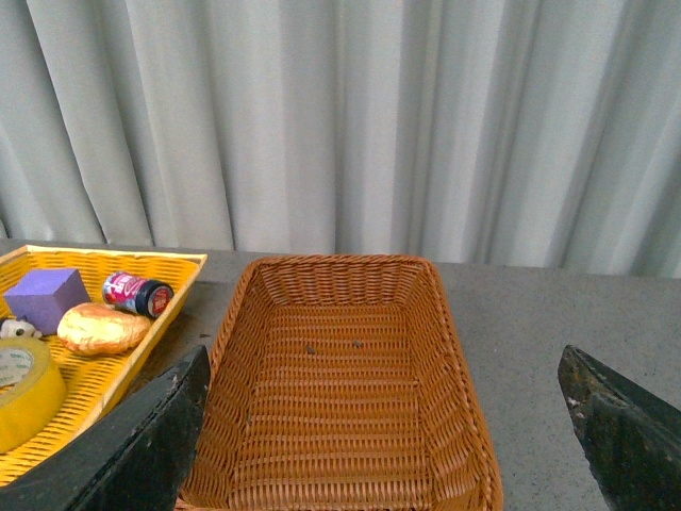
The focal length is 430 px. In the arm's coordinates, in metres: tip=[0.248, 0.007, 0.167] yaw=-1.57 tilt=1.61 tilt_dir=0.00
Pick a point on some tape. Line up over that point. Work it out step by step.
Tape: pixel (16, 402)
Going straight down, the gripper lands: below the picture
Offset right in the picture ≈ -0.305 m
Offset up in the picture ≈ 0.193 m
Picture right, in the arm's axes = (cos(yaw), sin(yaw)) = (cos(-1.57), sin(-1.57)) = (0.001, -1.000)
Picture up, in the arm's axes = (-sin(yaw), cos(yaw)) = (1.000, 0.001)
Move = offset right · picture right + offset up · picture up = -0.305 · (0.001, -1.000) + 0.193 · (1.000, 0.001) = (0.193, 0.305) m
Goal = tip + move = (0.248, 0.007) + (0.193, 0.305) = (0.441, 0.312) m
Length of the move = √(0.193² + 0.305²) = 0.361 m
Already lined up (within 0.02 m)? 0.361 ≥ 0.02, so no
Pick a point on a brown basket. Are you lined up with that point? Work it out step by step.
Brown basket: pixel (229, 352)
Going straight down, the gripper lands: below the picture
Offset right in the picture ≈ -0.125 m
Offset up in the picture ≈ 0.249 m
Picture right, in the arm's axes = (cos(yaw), sin(yaw)) = (cos(-1.57), sin(-1.57)) = (0.001, -1.000)
Picture up, in the arm's axes = (-sin(yaw), cos(yaw)) = (1.000, 0.001)
Move = offset right · picture right + offset up · picture up = -0.125 · (0.001, -1.000) + 0.249 · (1.000, 0.001) = (0.249, 0.125) m
Goal = tip + move = (0.248, 0.007) + (0.249, 0.125) = (0.497, 0.132) m
Length of the move = √(0.249² + 0.125²) = 0.279 m
Lined up (within 0.02 m)? 0.279 ≥ 0.02, so no
